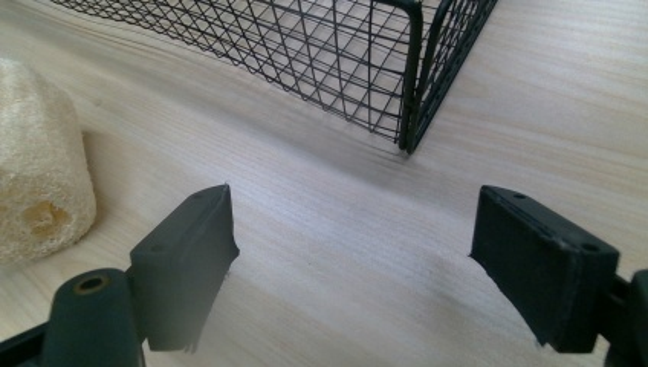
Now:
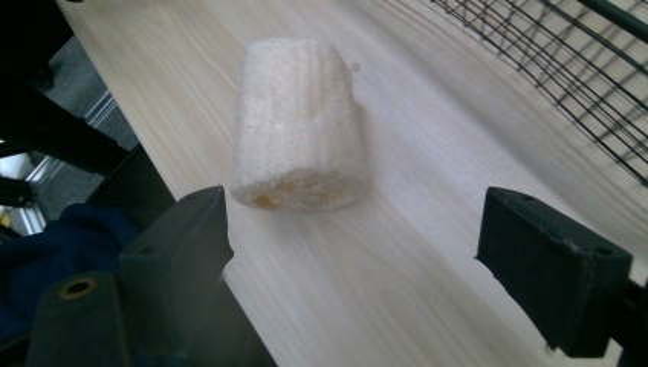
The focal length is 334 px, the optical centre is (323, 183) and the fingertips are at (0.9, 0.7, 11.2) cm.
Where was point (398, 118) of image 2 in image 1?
[137, 132]
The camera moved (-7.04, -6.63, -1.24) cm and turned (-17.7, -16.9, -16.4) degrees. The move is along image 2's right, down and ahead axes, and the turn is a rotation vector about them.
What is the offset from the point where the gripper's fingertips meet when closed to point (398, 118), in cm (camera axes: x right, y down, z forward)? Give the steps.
In image 1: (137, 132)
Lens distortion: small
Corrected for the turn = (137, 132) rotated by (17.7, 16.9, 16.4) degrees = (272, -9)
Disparity in y = -9 - 118 = -127 px
Pixels from centre = -9 - 183 = -192 px
Depth = (focal length * move down - pixels from centre * move ahead) / disparity = (334 * (-6.63) - (-192) * (-1.24)) / (-127) = (-2214.42 - 238.08) / (-127) = -2452.5 / (-127) = 19.3 cm
Right of the camera = (x - centre x) * depth / focal length = (398 - 323) * 19.3 / 334 = 4.3 cm
Down from the camera = (y - centre y) * depth / focal length = (118 - 183) * 19.3 / 334 = -3.8 cm
From the fingertips = (right, down, depth) - fingertips = (4.3, -3.8, 19.3) - (0.9, 0.7, 11.2) = (3.4, -4.5, 8.1) cm
Is that point where the fingertips would close? no
